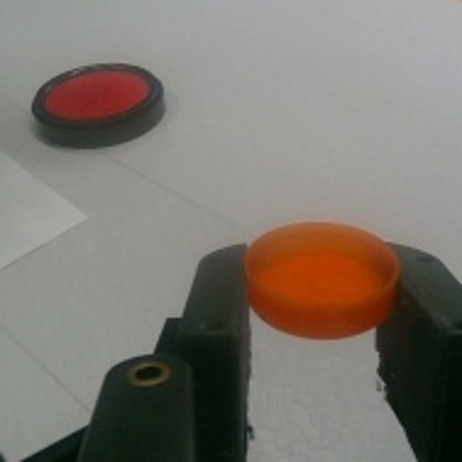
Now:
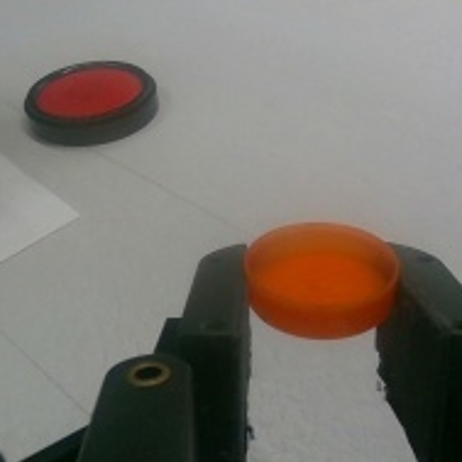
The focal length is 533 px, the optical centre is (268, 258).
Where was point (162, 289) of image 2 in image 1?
[168, 292]
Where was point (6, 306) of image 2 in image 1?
[13, 308]
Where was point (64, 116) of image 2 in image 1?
[71, 118]
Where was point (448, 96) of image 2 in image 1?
[454, 100]
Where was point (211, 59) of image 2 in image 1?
[217, 62]
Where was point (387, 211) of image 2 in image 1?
[393, 215]
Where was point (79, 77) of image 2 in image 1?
[86, 79]
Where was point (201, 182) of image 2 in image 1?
[208, 185]
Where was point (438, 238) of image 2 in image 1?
[444, 243]
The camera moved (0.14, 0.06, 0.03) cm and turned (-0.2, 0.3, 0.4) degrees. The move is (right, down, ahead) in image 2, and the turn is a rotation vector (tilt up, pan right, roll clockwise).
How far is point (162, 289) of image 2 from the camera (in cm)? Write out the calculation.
Match in image 1: (168, 292)
Lens distortion: small
Without the rotation = (168, 292) rotated by (0.2, -0.3, -0.4) degrees = (165, 291)
Disparity in x = 165 - 162 = 3 px, too small to triangulate
Depth by eye ≈ 19.7 cm
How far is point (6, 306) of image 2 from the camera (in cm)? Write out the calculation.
Match in image 1: (13, 308)
Lens distortion: small
Without the rotation = (13, 308) rotated by (0.2, -0.3, -0.4) degrees = (10, 308)
Disparity in x = 10 - 6 = 4 px, too small to triangulate
Depth by eye ≈ 19.3 cm
